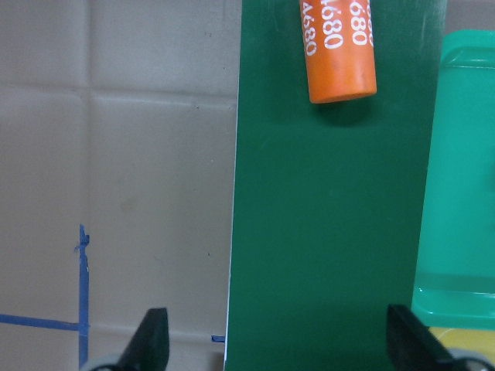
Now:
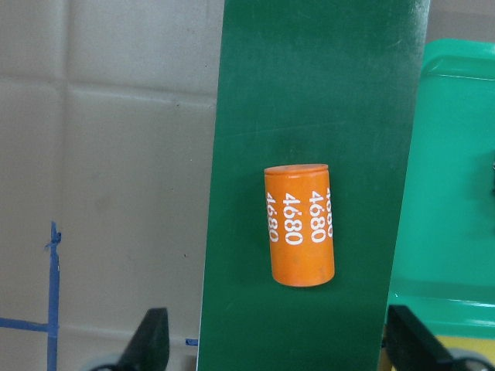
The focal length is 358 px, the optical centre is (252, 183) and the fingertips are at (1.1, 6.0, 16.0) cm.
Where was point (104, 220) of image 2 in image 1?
[130, 222]
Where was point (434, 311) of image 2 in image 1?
[459, 304]
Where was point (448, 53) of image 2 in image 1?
[467, 44]
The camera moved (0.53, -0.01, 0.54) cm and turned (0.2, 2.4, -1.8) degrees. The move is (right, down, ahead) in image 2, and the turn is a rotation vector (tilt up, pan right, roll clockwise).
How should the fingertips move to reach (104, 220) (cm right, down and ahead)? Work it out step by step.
Match in image 1: (130, 222)
Lens distortion: small
Without the rotation = (130, 222) rotated by (-0.2, -2.4, 1.8) degrees = (112, 220)
Disparity in x = 112 − 104 = 8 px, too small to triangulate
Depth by eye ≈ 35.3 cm
Right of the camera = (x − centre x) × depth ÷ focal length = (104 − 252) × 35.3 ÷ 358 = -14.6 cm
Down from the camera = (y − centre y) × depth ÷ focal length = (220 − 183) × 35.3 ÷ 358 = 3.6 cm
From the fingertips = (right, down, depth) − fingertips = (-14.6, 3.6, 35.3) − (1.1, 6.0, 16.0) = (-15.7, -2.4, 19.3) cm
Is that point where the fingertips would close? no
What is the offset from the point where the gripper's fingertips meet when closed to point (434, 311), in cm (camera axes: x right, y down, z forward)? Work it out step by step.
Match in image 1: (459, 304)
Lens distortion: small
Without the rotation = (459, 304) rotated by (-0.2, -2.4, 1.8) degrees = (436, 309)
Disparity in x = 436 − 434 = 2 px, too small to triangulate
Depth by eye ≈ 33.9 cm
Right of the camera = (x − centre x) × depth ÷ focal length = (434 − 252) × 33.9 ÷ 358 = 17.2 cm
Down from the camera = (y − centre y) × depth ÷ focal length = (311 − 183) × 33.9 ÷ 358 = 12.1 cm
From the fingertips = (right, down, depth) − fingertips = (17.2, 12.1, 33.9) − (1.1, 6.0, 16.0) = (16.1, 6.1, 17.9) cm
Is that point where the fingertips would close? no
